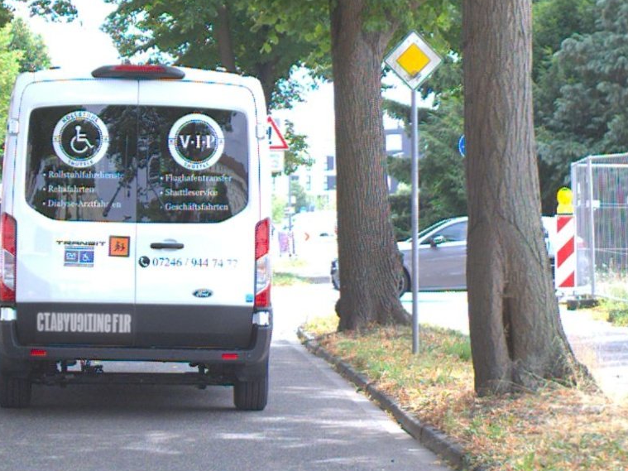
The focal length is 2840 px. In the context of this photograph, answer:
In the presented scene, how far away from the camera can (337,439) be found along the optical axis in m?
18.7

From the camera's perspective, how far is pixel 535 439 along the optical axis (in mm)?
16996

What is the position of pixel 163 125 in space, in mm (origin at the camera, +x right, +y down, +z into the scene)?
(-1045, -759, 19620)

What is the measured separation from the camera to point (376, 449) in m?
18.0

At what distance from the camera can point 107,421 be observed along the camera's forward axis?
19958 mm

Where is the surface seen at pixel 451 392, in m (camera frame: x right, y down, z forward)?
(1.05, 1.20, 21.73)

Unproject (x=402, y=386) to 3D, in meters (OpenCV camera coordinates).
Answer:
(0.72, 1.23, 23.28)

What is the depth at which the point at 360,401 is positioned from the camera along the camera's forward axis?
2264cm

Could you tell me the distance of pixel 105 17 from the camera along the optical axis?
2601 inches

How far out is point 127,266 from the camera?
19.5 metres

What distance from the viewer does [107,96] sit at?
64.2 feet

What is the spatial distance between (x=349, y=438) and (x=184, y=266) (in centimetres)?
169

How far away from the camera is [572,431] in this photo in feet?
57.5
